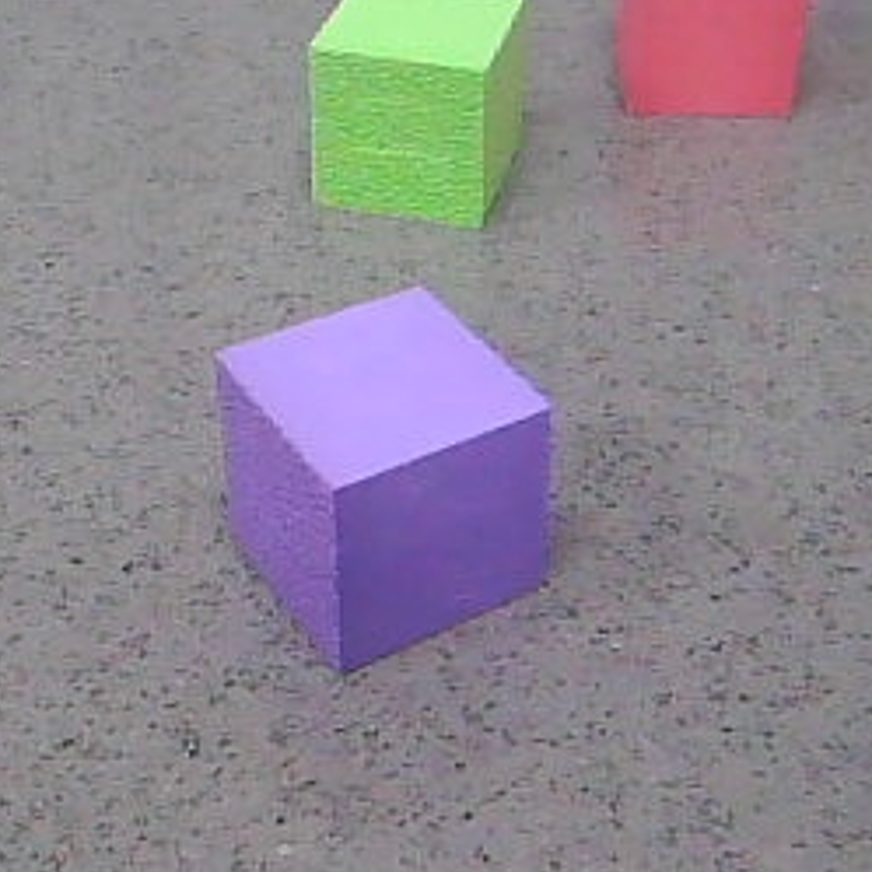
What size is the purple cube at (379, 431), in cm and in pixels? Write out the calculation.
Actual size ≈ 8.1 cm
Edge pixels: (339, 311), (443, 623)
Size in the image = √((443 − 339)² + (623 − 311)²) = 329 px
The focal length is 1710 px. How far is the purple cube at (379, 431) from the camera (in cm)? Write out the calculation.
Depth = focal length × actual size ÷ size in the image = 1710 × 8.1 ÷ 329 = 42.1 cm
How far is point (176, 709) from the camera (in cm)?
40.2
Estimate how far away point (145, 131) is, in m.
0.629
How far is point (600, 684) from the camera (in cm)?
40.9
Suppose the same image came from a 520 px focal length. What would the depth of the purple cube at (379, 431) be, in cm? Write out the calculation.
Depth = focal length × actual size ÷ size in the image = 520 × 8.1 ÷ 329 = 12.8 cm
